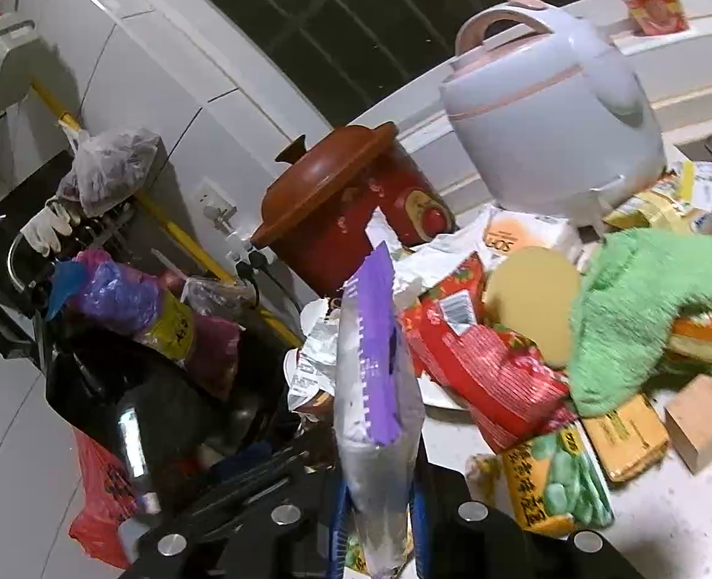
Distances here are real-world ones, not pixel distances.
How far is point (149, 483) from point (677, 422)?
291 millimetres

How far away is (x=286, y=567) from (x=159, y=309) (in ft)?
1.835

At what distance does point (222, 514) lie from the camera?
0.564 ft

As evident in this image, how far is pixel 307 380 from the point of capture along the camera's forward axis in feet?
1.155

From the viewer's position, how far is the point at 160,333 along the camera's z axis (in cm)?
52.5

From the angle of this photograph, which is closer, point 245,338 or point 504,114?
point 504,114

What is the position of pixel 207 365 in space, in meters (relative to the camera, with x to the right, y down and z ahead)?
(-0.265, 0.126, 0.616)

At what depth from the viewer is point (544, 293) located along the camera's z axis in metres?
0.219

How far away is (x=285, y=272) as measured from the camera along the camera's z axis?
2.571 ft

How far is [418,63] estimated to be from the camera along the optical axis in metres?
0.675

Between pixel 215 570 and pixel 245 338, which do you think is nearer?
pixel 215 570

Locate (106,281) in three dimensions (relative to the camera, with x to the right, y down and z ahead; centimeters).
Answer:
(-37.7, -2.8, 47.6)

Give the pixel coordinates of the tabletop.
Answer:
[711,537]

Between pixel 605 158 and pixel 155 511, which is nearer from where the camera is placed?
pixel 155 511

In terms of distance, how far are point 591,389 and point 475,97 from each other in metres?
0.249

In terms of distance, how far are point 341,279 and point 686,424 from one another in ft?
1.174

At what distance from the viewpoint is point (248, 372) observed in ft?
2.692

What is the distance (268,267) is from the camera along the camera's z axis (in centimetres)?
75.6
